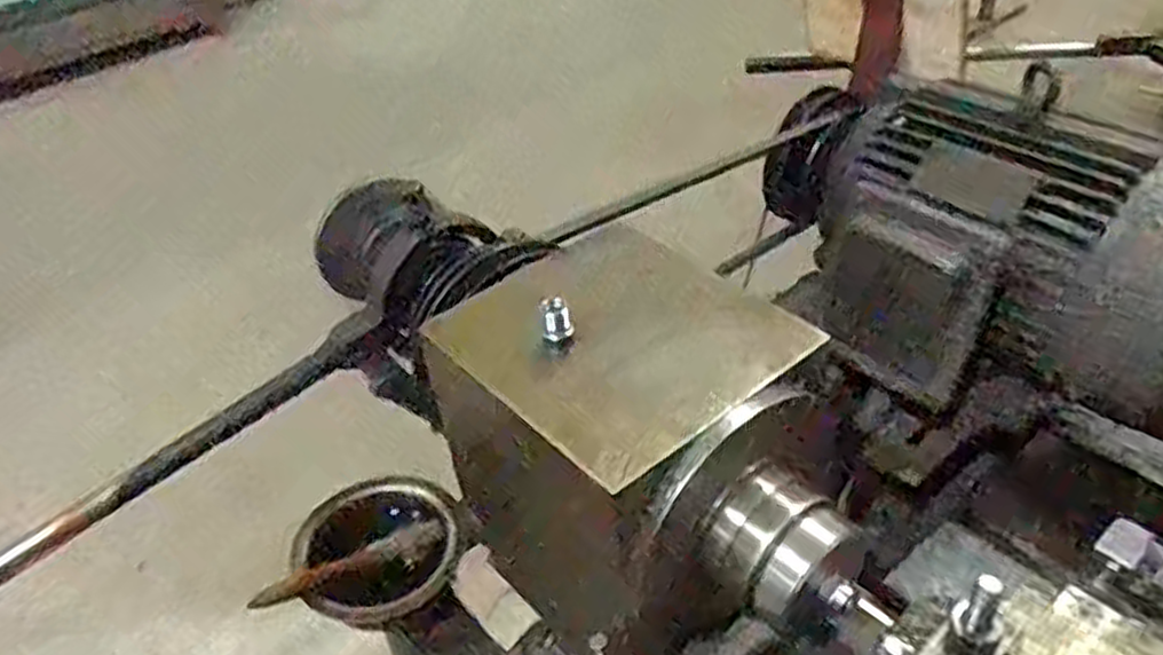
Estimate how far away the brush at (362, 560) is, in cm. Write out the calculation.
Edges: (248, 602), (444, 531)
True size parallel to the image plane ≈ 16.0 cm
Size in the image = √((444 − 248)² + (602 − 531)²) = 208 px
Focal length ≈ 870 px
Distance = focal length × true size ÷ size in the image = 870 × 16.0 ÷ 208 = 66.9 cm
